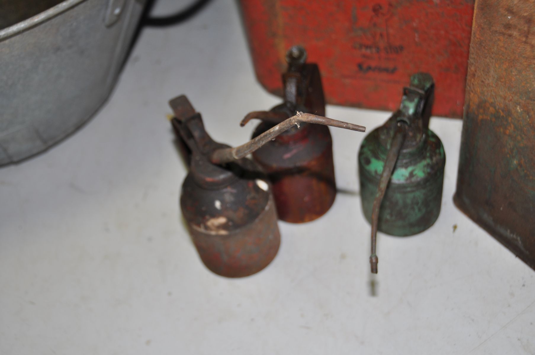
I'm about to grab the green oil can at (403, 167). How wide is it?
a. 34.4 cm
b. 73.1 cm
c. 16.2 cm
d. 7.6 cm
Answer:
d. 7.6 cm
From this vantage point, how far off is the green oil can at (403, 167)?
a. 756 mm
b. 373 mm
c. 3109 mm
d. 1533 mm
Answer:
a. 756 mm
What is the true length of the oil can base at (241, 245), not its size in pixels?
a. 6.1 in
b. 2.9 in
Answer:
b. 2.9 in
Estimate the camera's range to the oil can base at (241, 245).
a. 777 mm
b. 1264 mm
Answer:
a. 777 mm
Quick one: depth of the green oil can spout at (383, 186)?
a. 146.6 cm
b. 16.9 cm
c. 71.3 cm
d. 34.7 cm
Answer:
c. 71.3 cm
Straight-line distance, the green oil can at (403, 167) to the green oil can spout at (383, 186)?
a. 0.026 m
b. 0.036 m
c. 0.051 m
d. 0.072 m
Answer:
c. 0.051 m
